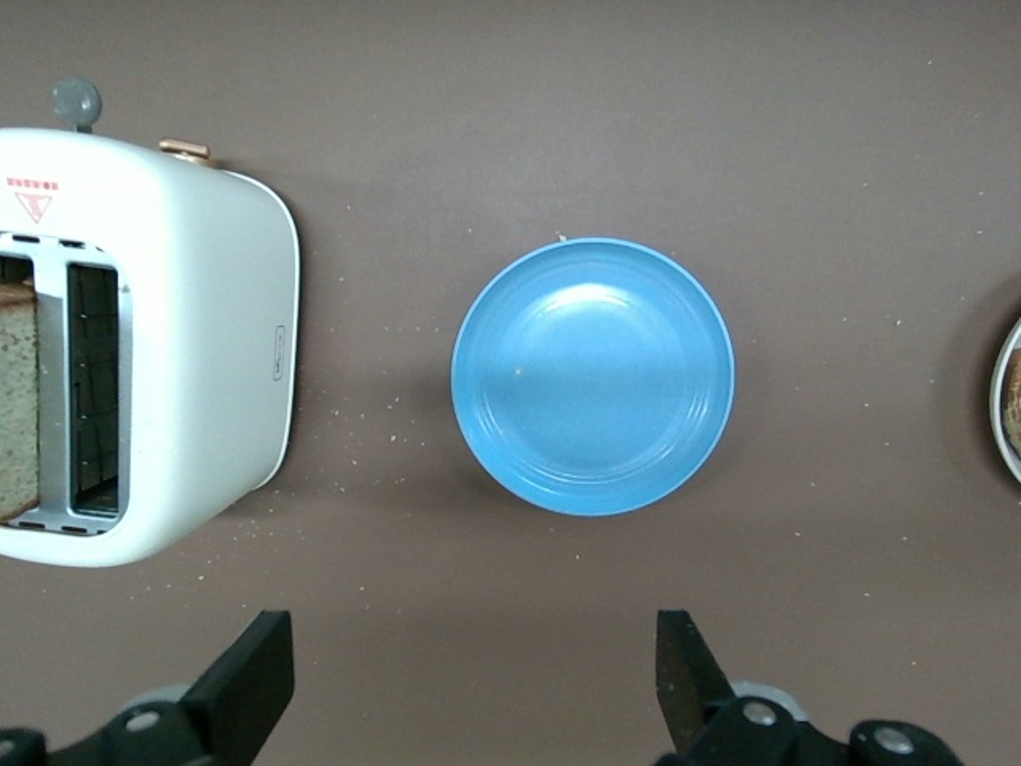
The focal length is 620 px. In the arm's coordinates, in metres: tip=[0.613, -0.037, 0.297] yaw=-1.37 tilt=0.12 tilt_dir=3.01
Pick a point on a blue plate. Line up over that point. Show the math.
Blue plate: pixel (594, 366)
Spot straight below the gripper: (518, 393)
Offset right in the picture ≈ 0.055 m
Offset up in the picture ≈ 0.020 m
Picture right, in the arm's axes = (cos(yaw), sin(yaw)) = (cos(-1.37), sin(-1.37)) = (0.199, -0.980)
Picture up, in the arm's axes = (-sin(yaw), cos(yaw)) = (0.980, 0.199)
Move = offset right × picture right + offset up × picture up = 0.055 × (0.199, -0.980) + 0.020 × (0.980, 0.199) = (0.031, -0.050) m
Target = tip + move = (0.613, -0.037) + (0.031, -0.050) = (0.644, -0.087) m
Length of the move = √(0.031² + (-0.050)²) = 0.059 m
Lined up before moving (within 0.02 m)? 0.059 ≥ 0.02, so no
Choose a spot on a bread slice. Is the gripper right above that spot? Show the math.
Bread slice: pixel (19, 334)
Spot straight below the gripper: (518, 393)
Offset right in the picture ≈ -0.232 m
Offset up in the picture ≈ 0.066 m
Picture right, in the arm's axes = (cos(yaw), sin(yaw)) = (cos(-1.37), sin(-1.37)) = (0.199, -0.980)
Picture up, in the arm's axes = (-sin(yaw), cos(yaw)) = (0.980, 0.199)
Move = offset right × picture right + offset up × picture up = -0.232 × (0.199, -0.980) + 0.066 × (0.980, 0.199) = (0.019, 0.240) m
Target = tip + move = (0.613, -0.037) + (0.019, 0.240) = (0.632, 0.203) m
Length of the move = √(0.019² + 0.240²) = 0.241 m
Lined up (within 0.02 m)? 0.241 ≥ 0.02, so no
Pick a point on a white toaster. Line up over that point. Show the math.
White toaster: pixel (157, 259)
Spot straight below the gripper: (518, 393)
Offset right in the picture ≈ -0.167 m
Offset up in the picture ≈ 0.099 m
Picture right, in the arm's axes = (cos(yaw), sin(yaw)) = (cos(-1.37), sin(-1.37)) = (0.199, -0.980)
Picture up, in the arm's axes = (-sin(yaw), cos(yaw)) = (0.980, 0.199)
Move = offset right × picture right + offset up × picture up = -0.167 × (0.199, -0.980) + 0.099 × (0.980, 0.199) = (0.064, 0.183) m
Target = tip + move = (0.613, -0.037) + (0.064, 0.183) = (0.677, 0.146) m
Length of the move = √(0.064² + 0.183²) = 0.194 m
Lined up before moving (within 0.02 m)? 0.194 ≥ 0.02, so no
